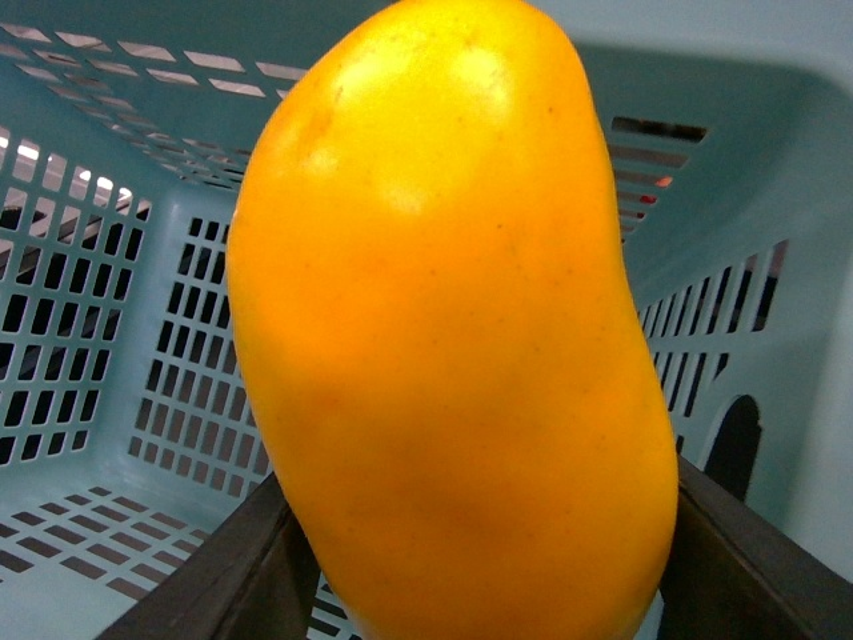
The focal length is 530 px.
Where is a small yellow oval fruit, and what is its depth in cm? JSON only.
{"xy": [451, 383], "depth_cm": 6.0}
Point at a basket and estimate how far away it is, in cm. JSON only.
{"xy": [101, 99], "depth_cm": 24.7}
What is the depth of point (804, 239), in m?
0.119
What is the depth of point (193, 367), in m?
0.364
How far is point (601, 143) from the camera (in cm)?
6.9
